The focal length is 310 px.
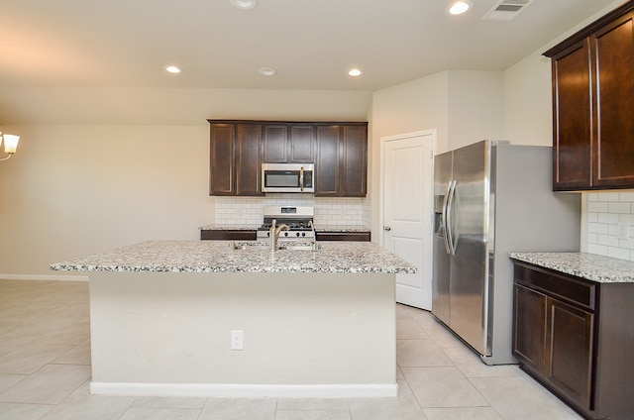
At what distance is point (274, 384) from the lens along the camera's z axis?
2.01 metres

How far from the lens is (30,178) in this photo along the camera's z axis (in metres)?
4.84

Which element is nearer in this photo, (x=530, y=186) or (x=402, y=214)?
(x=530, y=186)

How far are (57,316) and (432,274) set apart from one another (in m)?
4.18

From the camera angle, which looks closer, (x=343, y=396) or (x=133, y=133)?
(x=343, y=396)

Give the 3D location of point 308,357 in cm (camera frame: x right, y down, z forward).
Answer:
(-5, 96, 201)

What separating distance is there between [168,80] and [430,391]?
4.20 meters

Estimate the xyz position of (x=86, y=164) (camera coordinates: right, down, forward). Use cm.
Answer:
(-362, -71, 483)

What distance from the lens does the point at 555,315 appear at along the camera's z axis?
2.01 m

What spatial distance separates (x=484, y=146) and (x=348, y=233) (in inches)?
83.0

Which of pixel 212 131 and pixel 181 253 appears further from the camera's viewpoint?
pixel 212 131

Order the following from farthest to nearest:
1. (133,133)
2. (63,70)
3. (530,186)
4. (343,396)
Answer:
1. (133,133)
2. (63,70)
3. (530,186)
4. (343,396)

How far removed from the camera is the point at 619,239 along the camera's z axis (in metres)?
2.18

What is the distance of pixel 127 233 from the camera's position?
16.0 feet

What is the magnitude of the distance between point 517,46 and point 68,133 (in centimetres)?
609

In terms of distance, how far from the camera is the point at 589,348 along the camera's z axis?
1.75 m

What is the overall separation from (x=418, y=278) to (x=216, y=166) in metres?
3.12

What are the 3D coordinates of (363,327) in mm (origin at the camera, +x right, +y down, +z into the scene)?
(300, 765, 2004)

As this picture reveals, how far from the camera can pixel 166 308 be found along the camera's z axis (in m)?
2.01

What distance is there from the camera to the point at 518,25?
8.39 feet

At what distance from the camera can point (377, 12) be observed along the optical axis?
7.81 feet

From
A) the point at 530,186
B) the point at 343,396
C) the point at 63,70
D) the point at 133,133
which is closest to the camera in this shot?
the point at 343,396

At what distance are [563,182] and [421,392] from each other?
1841 mm
